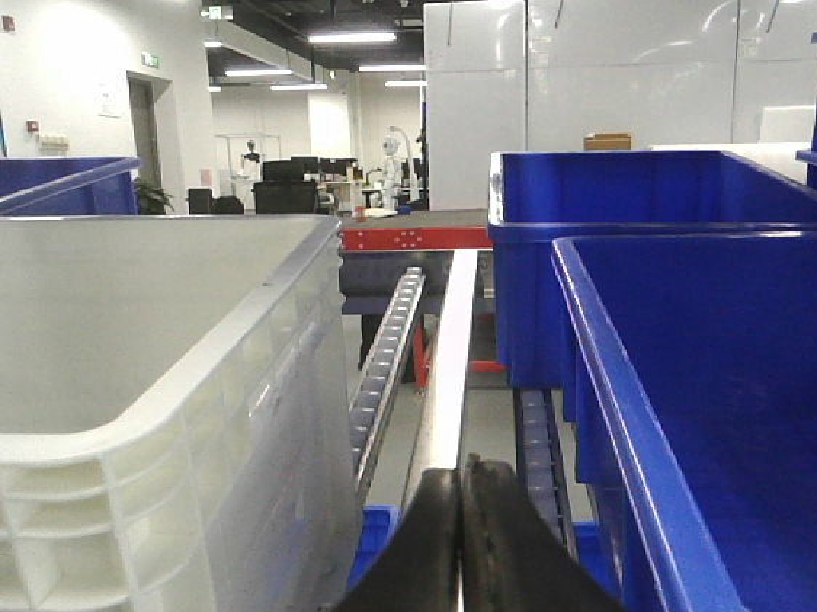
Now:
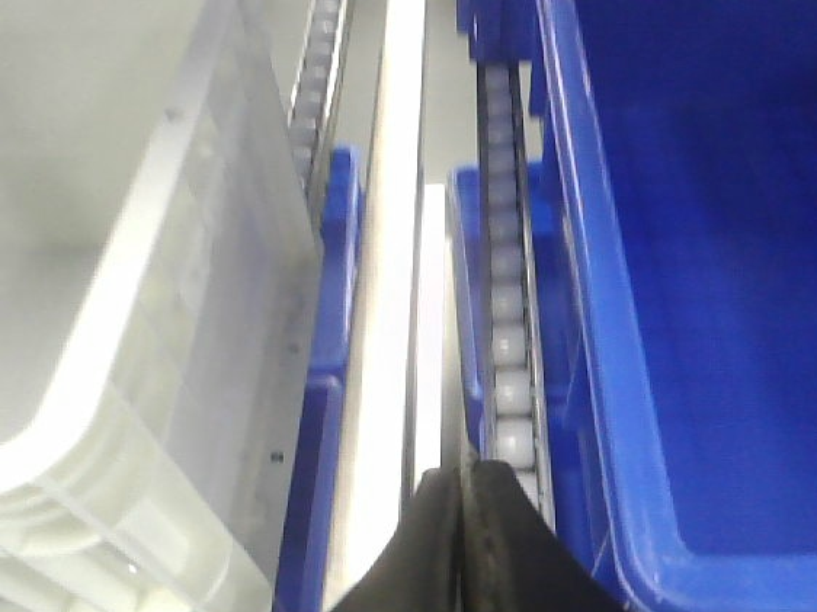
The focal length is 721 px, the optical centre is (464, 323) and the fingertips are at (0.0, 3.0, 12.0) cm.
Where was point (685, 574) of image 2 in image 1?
out of view
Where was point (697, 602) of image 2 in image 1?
out of view
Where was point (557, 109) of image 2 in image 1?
[584, 340]
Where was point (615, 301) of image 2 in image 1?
[650, 439]
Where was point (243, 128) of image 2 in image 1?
[314, 340]
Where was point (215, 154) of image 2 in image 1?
[293, 337]
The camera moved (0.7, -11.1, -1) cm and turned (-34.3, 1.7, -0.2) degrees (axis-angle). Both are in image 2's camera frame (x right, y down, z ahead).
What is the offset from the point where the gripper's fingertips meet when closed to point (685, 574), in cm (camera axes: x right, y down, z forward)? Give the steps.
Match in image 1: out of view, so can't triangulate
Depth ≈ 20.8 cm
Right of the camera = (x - centre x) · depth / focal length = (685 - 464) · 20.8 / 721 = 6.4 cm
Down from the camera = (y - centre y) · depth / focal length = (574 - 323) · 20.8 / 721 = 7.2 cm
From the fingertips = (right, down, depth) - fingertips = (6.4, 7.2, 20.8) - (0.0, 3.0, 12.0) = (6.4, 4.2, 8.8) cm
Between the fingers? no
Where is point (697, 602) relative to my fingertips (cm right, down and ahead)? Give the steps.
Match in image 1: out of view, so can't triangulate
Depth ≈ 20.4 cm
Right of the camera = (x - centre x) · depth / focal length = (697 - 464) · 20.4 / 721 = 6.6 cm
Down from the camera = (y - centre y) · depth / focal length = (602 - 323) · 20.4 / 721 = 7.9 cm
From the fingertips = (right, down, depth) - fingertips = (6.6, 7.9, 20.4) - (0.0, 3.0, 12.0) = (6.6, 4.9, 8.4) cm
Between the fingers? no
